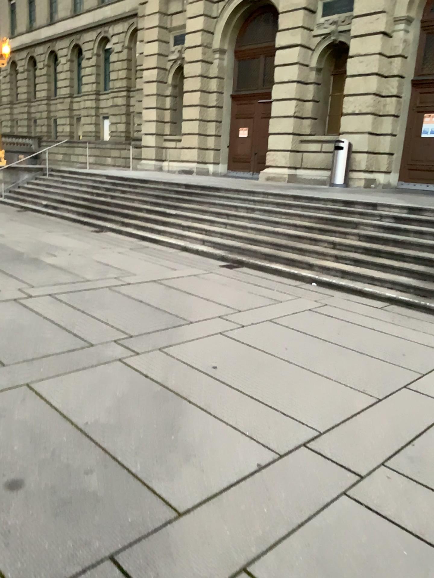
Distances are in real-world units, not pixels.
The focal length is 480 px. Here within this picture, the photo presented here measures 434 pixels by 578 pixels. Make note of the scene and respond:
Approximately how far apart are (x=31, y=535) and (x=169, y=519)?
1.94 feet

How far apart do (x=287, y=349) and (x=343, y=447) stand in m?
1.60

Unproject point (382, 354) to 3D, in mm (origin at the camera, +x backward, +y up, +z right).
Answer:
(-4438, -665, 1534)

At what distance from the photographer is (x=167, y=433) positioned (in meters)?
2.88

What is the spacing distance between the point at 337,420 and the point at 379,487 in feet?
2.29

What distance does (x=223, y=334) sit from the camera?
15.6 ft

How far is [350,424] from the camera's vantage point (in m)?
3.14

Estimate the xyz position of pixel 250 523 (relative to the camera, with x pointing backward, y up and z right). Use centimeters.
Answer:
(-219, -110, 16)

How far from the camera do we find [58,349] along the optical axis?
4.04 m

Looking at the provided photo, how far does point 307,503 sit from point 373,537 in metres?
0.33

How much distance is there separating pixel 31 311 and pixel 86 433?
2.43 m

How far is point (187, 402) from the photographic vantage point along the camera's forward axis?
3299mm

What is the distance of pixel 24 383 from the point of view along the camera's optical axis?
340cm

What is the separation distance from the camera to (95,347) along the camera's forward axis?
13.6 feet

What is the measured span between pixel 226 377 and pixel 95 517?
5.68 feet

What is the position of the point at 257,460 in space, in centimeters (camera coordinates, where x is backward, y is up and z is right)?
(-269, -100, 23)

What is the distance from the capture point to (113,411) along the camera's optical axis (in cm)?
310

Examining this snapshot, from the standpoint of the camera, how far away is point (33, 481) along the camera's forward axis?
2.38m
